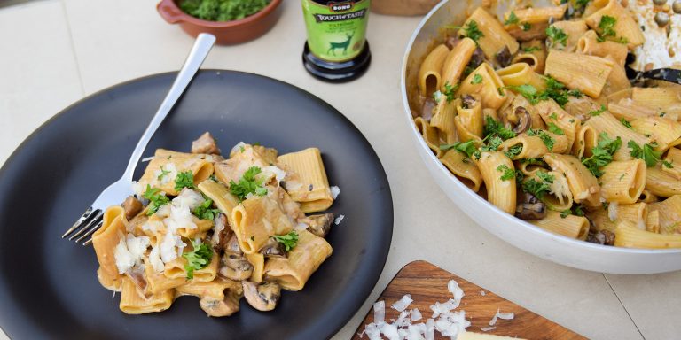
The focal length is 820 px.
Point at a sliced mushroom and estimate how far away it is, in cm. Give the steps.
Location: (220, 305)
Edges: (199, 305), (238, 305)
Size in the image = 238 − 199 = 39 px
Real size ≈ 2.4 cm
Distance from the camera = focal length × real size ÷ size in the image = 820 × 2.4 ÷ 39 = 50.5 cm
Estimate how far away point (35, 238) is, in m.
0.528
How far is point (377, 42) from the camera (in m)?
0.685
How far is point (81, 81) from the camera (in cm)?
66.2
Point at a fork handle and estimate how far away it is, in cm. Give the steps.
Location: (173, 96)
Edges: (123, 176), (210, 34)
Size in the image = √((210 − 123)² + (176 − 34)²) = 167 px
Real size ≈ 12.2 cm
Distance from the camera = focal length × real size ÷ size in the image = 820 × 12.2 ÷ 167 = 59.9 cm
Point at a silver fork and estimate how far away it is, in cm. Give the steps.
Location: (127, 178)
Edges: (77, 242), (210, 34)
Size in the image = √((210 − 77)² + (242 − 34)²) = 247 px
Real size ≈ 16.8 cm
Distance from the camera = focal length × real size ÷ size in the image = 820 × 16.8 ÷ 247 = 55.8 cm
